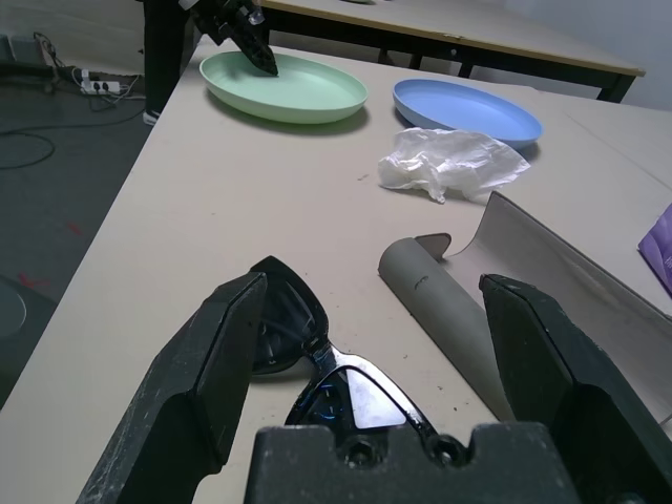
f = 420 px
distant one of the point at (273,148), the point at (492,27):
The point at (492,27)
distant one of the point at (410,27), the point at (282,357):
The point at (410,27)
distant one of the point at (82,76), the point at (385,348):
The point at (82,76)
camera-to-point at (88,56) distance:
192.5 centimeters
the point at (385,348) to the point at (492,27) dist:
147.4 centimeters
